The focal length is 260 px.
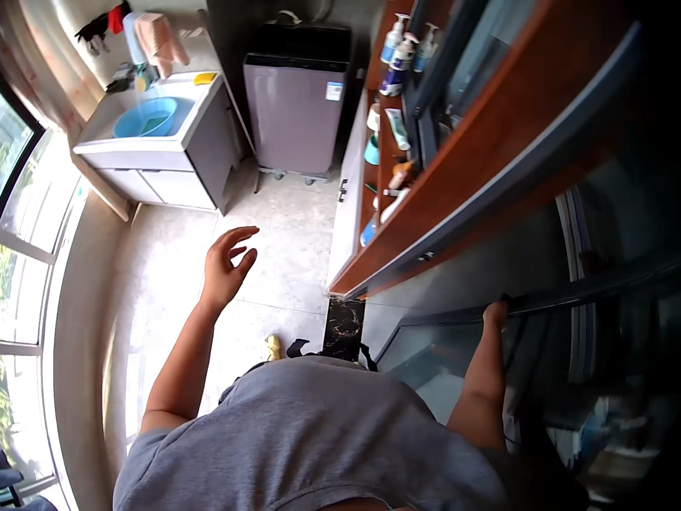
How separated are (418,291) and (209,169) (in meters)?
1.39

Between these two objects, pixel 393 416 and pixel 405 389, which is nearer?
pixel 393 416

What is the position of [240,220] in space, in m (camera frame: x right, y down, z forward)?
(-0.633, -0.227, 1.574)

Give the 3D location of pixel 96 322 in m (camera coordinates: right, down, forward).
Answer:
(-1.468, 0.427, 1.028)

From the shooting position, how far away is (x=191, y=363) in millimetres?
321

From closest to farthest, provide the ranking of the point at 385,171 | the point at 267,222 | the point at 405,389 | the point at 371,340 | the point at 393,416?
the point at 393,416, the point at 405,389, the point at 385,171, the point at 371,340, the point at 267,222

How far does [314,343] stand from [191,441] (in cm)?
126.6

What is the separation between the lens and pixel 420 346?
1.53 meters

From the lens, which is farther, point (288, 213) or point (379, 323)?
point (288, 213)

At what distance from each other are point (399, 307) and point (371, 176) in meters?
0.91

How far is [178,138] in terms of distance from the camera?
32.31 inches

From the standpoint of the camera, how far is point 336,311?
59.85 inches

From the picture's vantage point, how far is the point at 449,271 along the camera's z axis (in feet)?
5.19

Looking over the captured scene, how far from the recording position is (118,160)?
3.018 ft

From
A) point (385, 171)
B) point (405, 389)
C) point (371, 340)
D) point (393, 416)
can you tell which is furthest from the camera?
point (371, 340)

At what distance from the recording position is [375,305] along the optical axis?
5.070 ft

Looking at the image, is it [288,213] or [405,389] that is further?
[288,213]

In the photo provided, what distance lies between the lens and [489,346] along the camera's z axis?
0.48 m

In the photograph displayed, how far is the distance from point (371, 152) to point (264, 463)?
0.90m

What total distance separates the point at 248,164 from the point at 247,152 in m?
0.09

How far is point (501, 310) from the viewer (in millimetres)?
579

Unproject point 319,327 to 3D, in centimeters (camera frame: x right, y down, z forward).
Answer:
(-11.8, 41.5, 146.0)

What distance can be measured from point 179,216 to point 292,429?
169.1 cm
